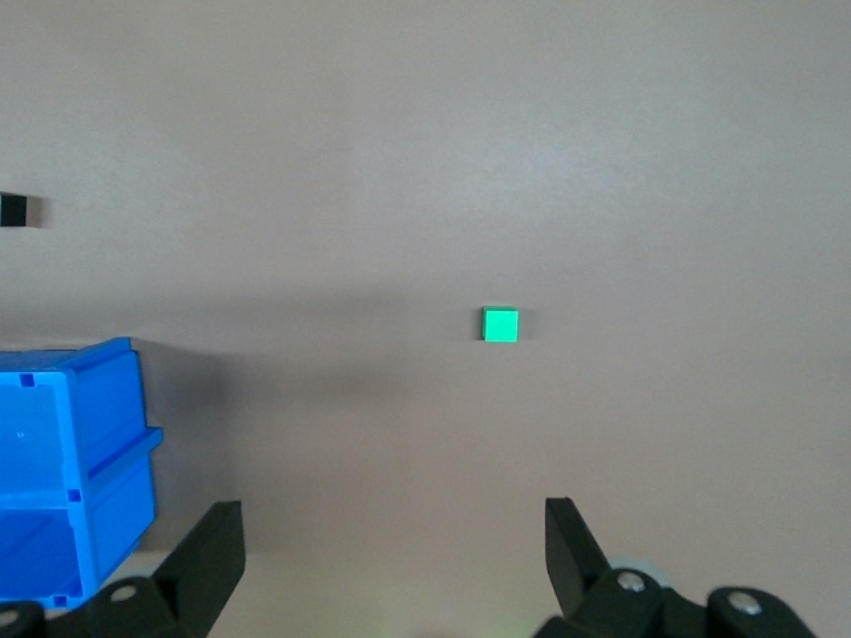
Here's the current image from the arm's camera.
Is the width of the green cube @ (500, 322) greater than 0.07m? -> No
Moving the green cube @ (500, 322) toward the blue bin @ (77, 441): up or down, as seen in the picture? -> Down
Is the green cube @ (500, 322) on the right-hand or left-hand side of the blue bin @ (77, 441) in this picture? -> Right
